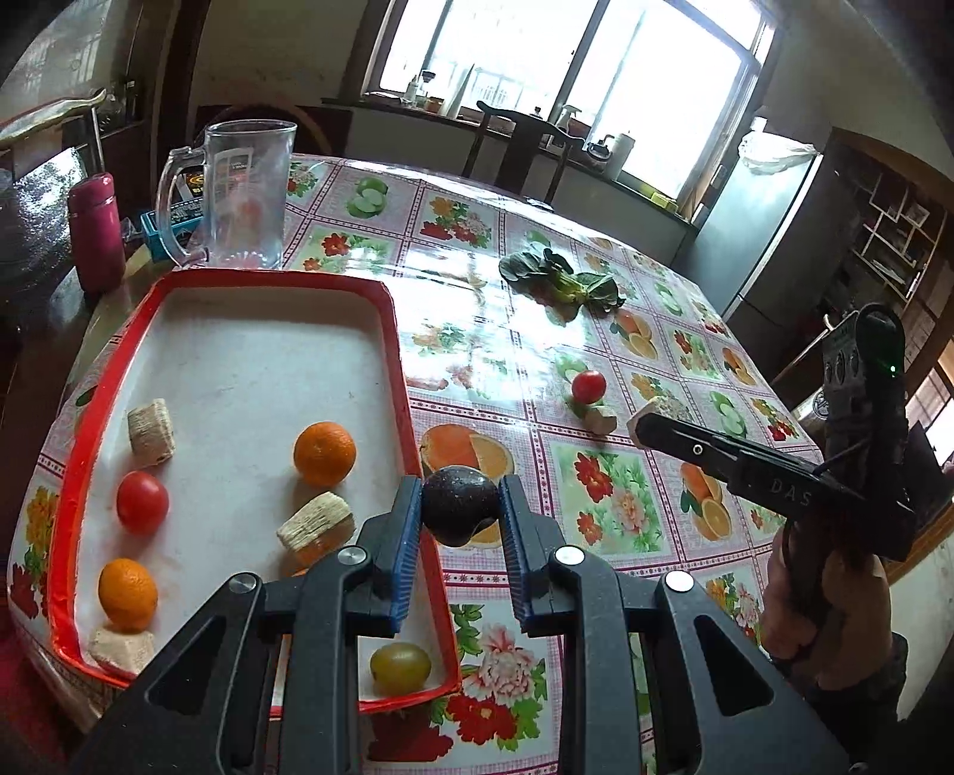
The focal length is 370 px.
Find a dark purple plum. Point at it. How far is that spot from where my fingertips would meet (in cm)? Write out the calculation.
Where the fingertips would meet: at (458, 486), depth ≈ 13.1 cm
Dark purple plum: at (458, 504), depth ≈ 11.7 cm
Forward = object depth - fingertip depth = 11.7 - 13.1 = -1.4 cm
Right of the fingertips ≈ 0.0 cm
Down from the fingertips ≈ 0.2 cm
Total distance = √(forward² + right² + down²) = √((-1.4)² + 0.0² + 0.2²) = 1.4 cm
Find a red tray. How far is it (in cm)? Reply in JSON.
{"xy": [268, 368], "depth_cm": 23.8}
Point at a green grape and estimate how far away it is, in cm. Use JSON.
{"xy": [400, 666], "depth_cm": 12.5}
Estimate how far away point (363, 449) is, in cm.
22.1
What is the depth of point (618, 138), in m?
1.307
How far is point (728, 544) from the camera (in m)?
0.255
